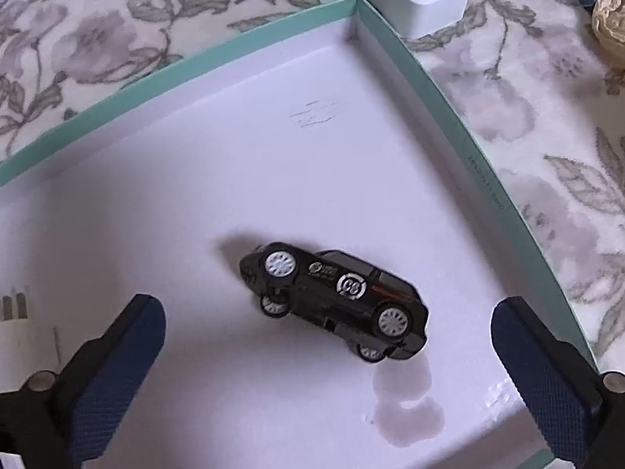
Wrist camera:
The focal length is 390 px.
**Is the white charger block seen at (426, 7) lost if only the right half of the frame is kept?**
No.

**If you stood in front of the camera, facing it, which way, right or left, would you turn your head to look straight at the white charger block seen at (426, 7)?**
Left.

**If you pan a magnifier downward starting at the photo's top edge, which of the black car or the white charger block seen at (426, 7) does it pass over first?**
The white charger block.

